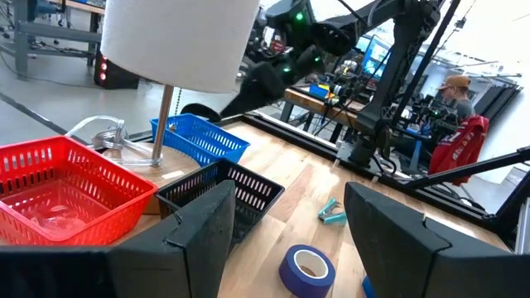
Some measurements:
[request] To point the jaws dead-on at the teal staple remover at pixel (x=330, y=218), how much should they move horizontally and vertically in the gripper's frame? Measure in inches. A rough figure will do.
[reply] Move 4 inches right and 8 inches down.
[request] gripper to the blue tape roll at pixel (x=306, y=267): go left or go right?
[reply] Hmm, right.
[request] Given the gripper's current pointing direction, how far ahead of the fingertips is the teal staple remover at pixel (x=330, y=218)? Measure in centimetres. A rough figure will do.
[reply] 31 centimetres or so.
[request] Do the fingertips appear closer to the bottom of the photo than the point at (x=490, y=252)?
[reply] No.
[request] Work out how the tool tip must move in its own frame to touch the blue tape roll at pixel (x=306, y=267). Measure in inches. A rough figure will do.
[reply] Shift 2 inches right, 8 inches down and 6 inches forward.
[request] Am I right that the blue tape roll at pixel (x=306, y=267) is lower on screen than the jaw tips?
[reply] Yes.
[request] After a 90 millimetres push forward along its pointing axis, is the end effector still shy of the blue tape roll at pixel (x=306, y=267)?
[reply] Yes.
